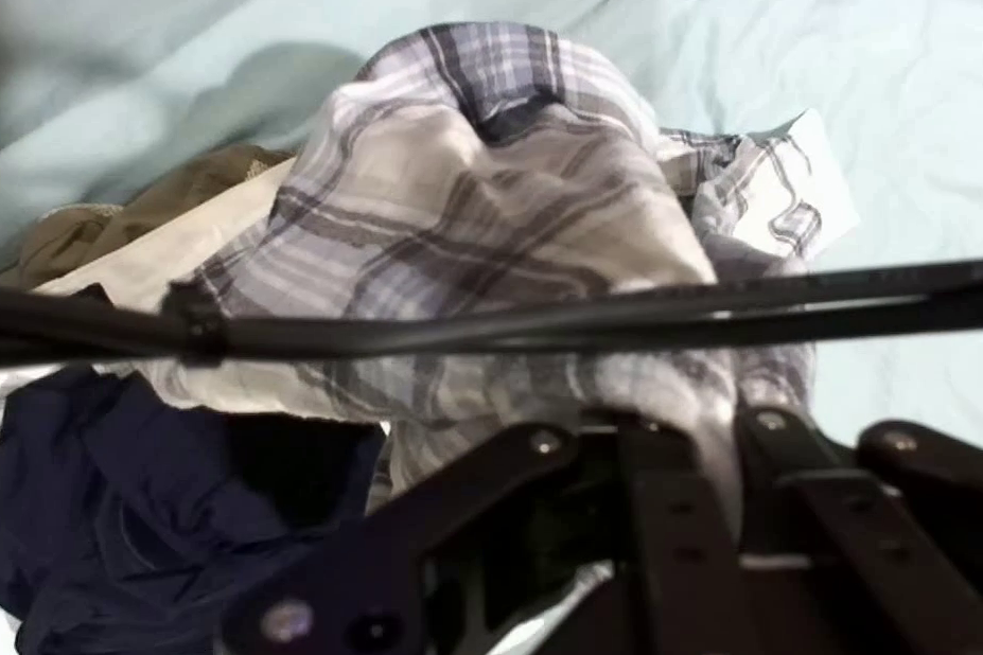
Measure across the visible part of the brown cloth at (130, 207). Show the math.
Physical size ~ 15.9 cm
Edge pixels: (18, 262), (256, 146)
Size in pixels = sqrt((256 - 18)**2 + (262 - 146)**2) = 265 px
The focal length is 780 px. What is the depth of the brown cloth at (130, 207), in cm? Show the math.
Distance from the camera = focal length * physical size / size in pixels = 780 * 15.9 / 265 = 46.8 cm
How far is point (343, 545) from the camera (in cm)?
9.8
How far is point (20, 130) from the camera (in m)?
0.474
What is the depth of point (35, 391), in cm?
44.1
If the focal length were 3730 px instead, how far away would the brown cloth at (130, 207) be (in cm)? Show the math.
Distance from the camera = focal length * physical size / size in pixels = 3730 * 15.9 / 265 = 223.8 cm
